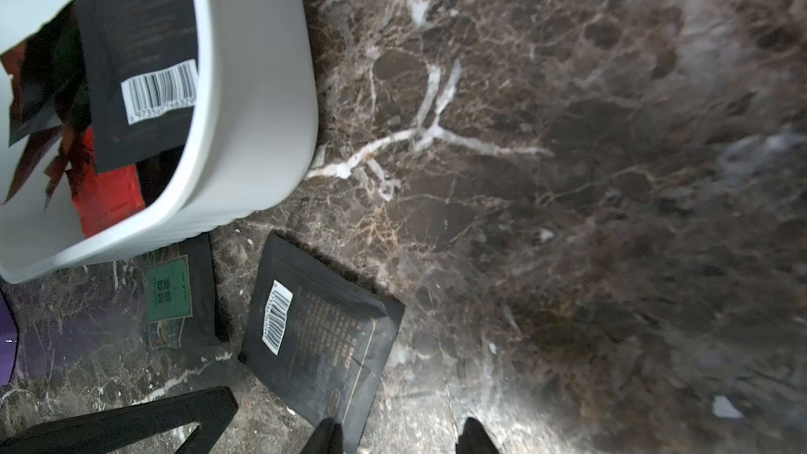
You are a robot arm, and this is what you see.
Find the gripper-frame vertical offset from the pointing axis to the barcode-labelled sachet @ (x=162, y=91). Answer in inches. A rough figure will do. up by 3 inches
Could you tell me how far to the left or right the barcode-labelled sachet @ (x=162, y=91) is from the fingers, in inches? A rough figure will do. left by 4 inches
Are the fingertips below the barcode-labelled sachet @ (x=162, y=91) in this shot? yes
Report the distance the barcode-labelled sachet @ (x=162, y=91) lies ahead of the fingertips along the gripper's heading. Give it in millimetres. ~76 millimetres
